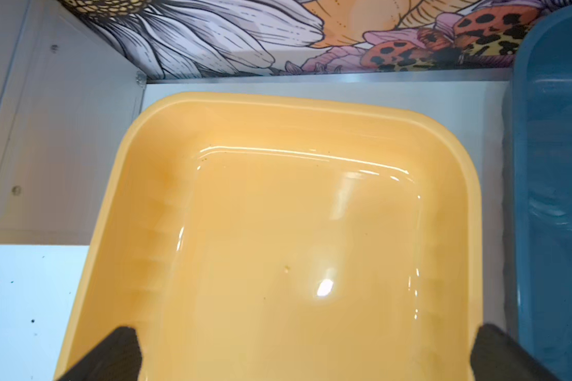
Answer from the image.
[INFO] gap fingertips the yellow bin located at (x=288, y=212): 19 centimeters
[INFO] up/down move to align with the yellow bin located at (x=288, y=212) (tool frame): 9 centimeters down
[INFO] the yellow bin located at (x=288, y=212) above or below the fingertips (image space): above
